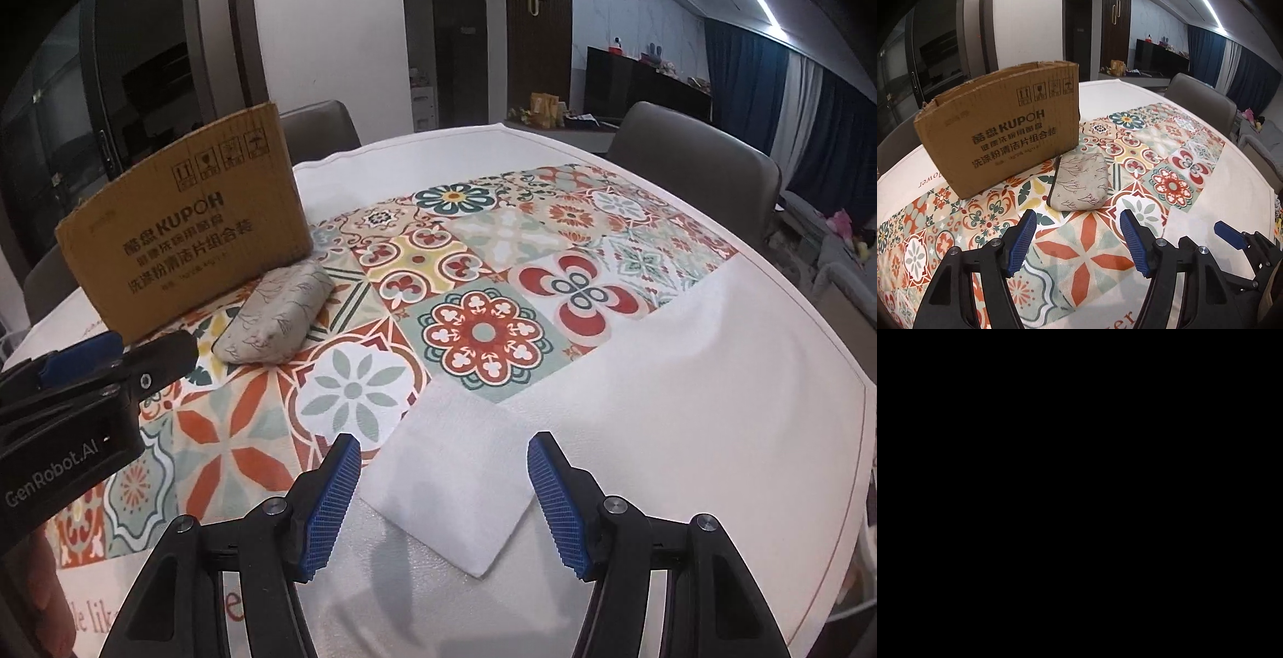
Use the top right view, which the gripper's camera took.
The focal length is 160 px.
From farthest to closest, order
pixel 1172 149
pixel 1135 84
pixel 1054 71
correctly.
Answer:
pixel 1135 84
pixel 1172 149
pixel 1054 71

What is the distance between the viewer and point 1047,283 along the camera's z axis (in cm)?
13.7

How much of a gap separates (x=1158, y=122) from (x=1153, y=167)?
0.659ft

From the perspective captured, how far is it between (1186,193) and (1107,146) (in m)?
0.170

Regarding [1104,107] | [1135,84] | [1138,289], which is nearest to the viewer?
[1138,289]

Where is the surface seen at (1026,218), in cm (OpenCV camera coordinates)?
(-3.7, 3.2, 10.2)

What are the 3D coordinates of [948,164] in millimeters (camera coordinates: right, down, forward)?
(-169, -11, 151)

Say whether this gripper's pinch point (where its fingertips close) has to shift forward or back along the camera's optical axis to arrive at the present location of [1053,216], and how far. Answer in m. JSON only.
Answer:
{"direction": "forward", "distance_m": 0.067}

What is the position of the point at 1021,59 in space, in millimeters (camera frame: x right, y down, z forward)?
(-467, -931, 975)

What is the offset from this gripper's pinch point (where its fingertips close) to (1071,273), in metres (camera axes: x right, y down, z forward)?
(-0.008, 0.078, 0.017)

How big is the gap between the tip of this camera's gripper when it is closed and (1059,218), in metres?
0.074

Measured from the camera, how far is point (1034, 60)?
1040mm

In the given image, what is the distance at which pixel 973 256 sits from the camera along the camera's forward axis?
0.064m

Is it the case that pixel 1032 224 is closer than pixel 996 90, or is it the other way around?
pixel 1032 224

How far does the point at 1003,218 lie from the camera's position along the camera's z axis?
7.54 inches

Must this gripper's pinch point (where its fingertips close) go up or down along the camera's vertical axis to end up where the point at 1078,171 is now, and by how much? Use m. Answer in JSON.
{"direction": "up", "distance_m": 0.035}

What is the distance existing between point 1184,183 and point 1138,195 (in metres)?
0.102

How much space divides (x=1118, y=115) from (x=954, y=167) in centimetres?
38.1

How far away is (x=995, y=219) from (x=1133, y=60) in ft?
10.710

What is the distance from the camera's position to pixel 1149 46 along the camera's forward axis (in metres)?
2.131

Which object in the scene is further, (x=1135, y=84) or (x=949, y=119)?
(x=1135, y=84)

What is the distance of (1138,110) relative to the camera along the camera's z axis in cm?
42.2

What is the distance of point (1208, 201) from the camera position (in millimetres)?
203

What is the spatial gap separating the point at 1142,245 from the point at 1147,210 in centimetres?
14.2

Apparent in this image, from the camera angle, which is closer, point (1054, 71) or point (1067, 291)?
point (1067, 291)

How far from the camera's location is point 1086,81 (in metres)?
2.750

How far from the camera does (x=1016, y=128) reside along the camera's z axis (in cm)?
18.9
